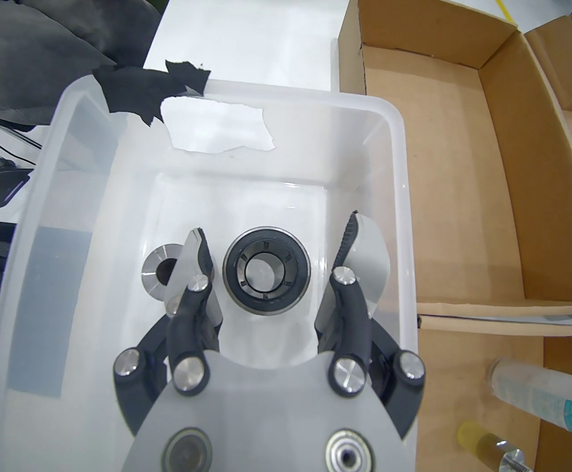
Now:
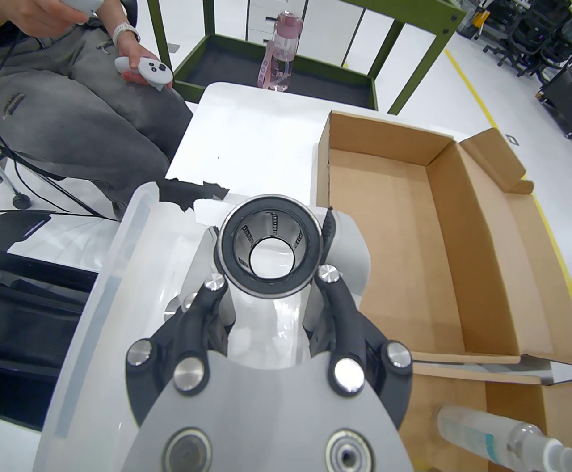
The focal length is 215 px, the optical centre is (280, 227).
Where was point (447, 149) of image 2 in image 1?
[509, 42]
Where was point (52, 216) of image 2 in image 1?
[30, 175]
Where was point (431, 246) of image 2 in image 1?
[488, 171]
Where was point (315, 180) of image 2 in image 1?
[335, 89]
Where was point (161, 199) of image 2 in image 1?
[111, 108]
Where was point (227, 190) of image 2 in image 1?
[206, 74]
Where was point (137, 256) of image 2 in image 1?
[108, 202]
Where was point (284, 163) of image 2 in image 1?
[292, 67]
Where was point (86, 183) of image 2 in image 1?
hidden
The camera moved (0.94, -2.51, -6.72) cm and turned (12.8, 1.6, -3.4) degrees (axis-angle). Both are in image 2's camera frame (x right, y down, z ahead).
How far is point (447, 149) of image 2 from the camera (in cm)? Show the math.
Same point in image 1: (509, 42)
Lens distortion: too large to triangulate
Estimated depth ≈ 33.9 cm
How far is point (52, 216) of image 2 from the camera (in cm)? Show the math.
Same point in image 1: (30, 175)
Lens distortion: too large to triangulate
Estimated depth ≈ 50.0 cm
